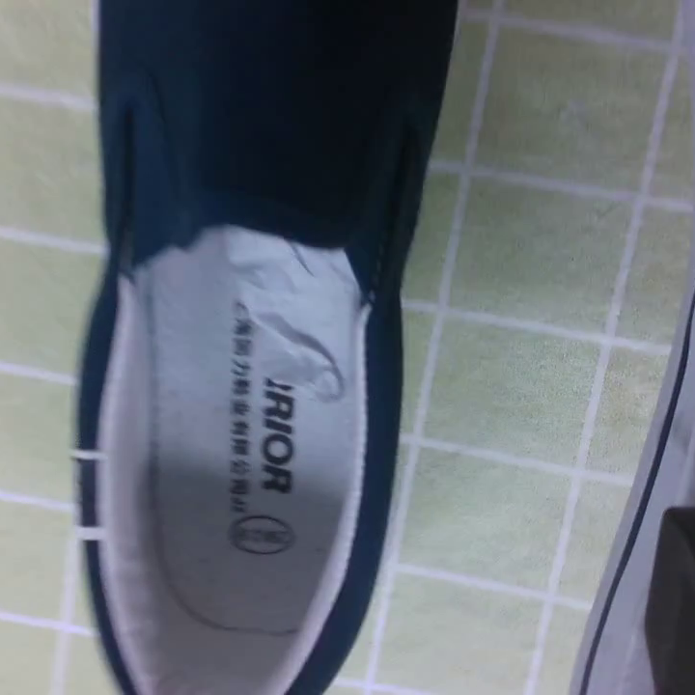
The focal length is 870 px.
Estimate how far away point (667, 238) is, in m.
0.239
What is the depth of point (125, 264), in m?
0.189
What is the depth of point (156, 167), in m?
0.184
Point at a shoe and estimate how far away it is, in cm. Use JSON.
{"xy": [270, 97], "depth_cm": 16.9}
